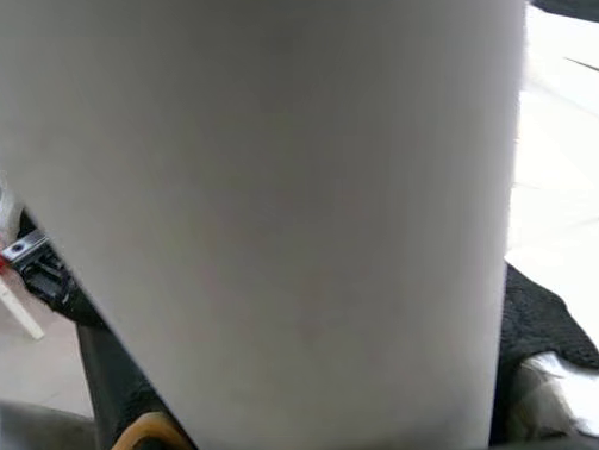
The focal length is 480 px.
**please estimate depth for the leg at [269, 198]**
4.2cm.

**What's the depth to the spot at [318, 424]?**
6.0cm.

**Is it the case that the spot at [373, 355] is closer to the camera than the spot at [42, 411]? Reply YES or NO.**
YES.

